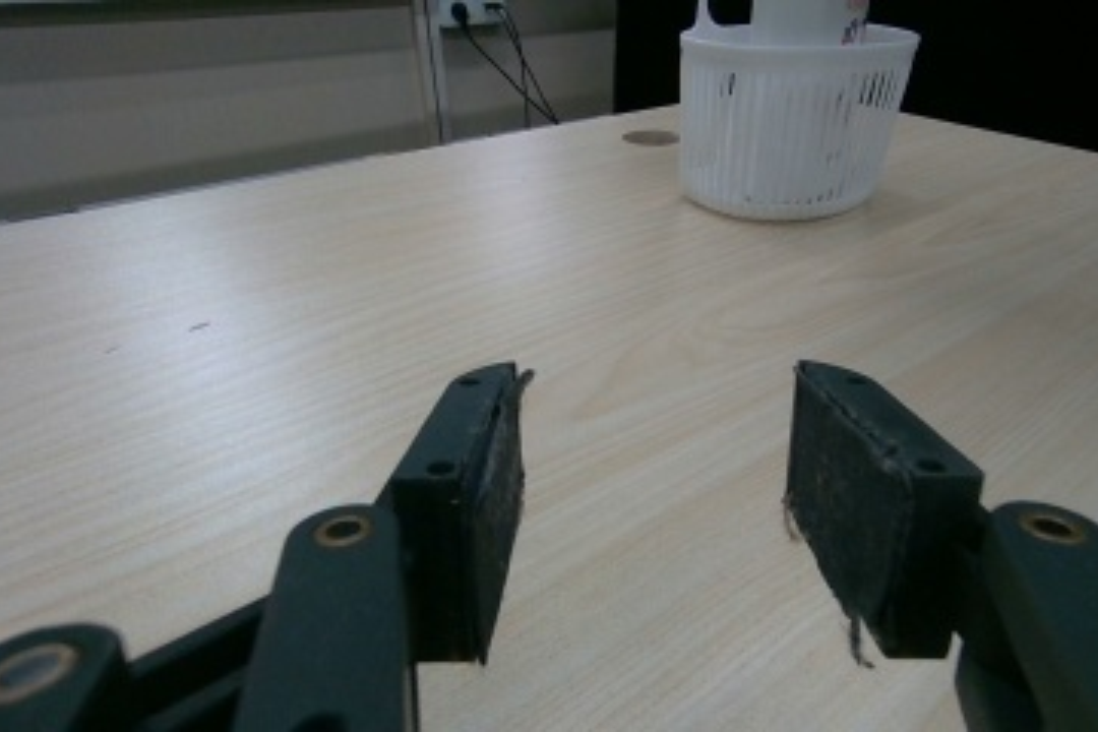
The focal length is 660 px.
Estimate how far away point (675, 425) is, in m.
0.231
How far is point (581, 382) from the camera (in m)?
0.254
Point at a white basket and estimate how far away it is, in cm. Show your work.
Pixel: (788, 108)
Edges: (682, 105), (891, 131)
Apparent size = sqrt((891 - 682)^2 + (131 - 105)^2) = 211 px
Real size: about 12.1 cm
Distance = focal length * real size / apparent size = 660 * 12.1 / 211 = 37.8 cm
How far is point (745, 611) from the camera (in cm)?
16.8
